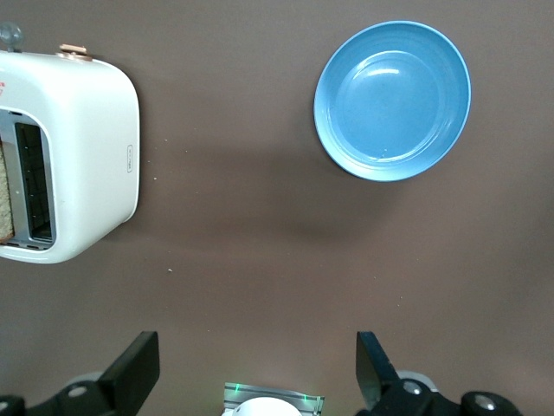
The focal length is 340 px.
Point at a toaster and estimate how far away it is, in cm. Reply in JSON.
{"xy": [70, 106], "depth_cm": 32.7}
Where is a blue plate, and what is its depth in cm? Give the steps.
Pixel: (391, 106)
Opposite edges: (339, 48), (444, 153)
Apparent span = √((444 - 339)² + (153 - 48)²) = 148 px
True span ≈ 19.7 cm
Depth = focal length · true span / apparent span = 340 · 19.7 / 148 = 45.3 cm
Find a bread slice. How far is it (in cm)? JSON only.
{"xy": [6, 224], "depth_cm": 35.9}
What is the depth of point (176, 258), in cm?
55.5
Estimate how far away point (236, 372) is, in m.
0.639
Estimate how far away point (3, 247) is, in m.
0.369
